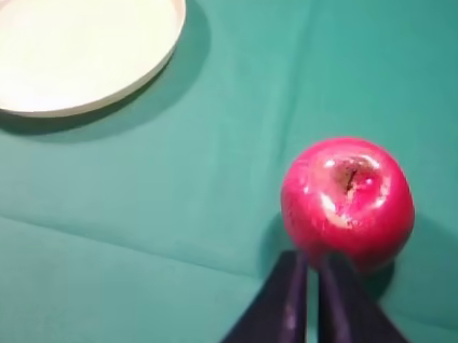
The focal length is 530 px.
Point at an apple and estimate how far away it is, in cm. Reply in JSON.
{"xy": [347, 203], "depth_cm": 28.3}
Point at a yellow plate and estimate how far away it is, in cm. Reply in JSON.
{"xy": [67, 28], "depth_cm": 44.6}
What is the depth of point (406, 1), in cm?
46.4
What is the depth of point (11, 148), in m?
0.383
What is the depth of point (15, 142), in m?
0.386
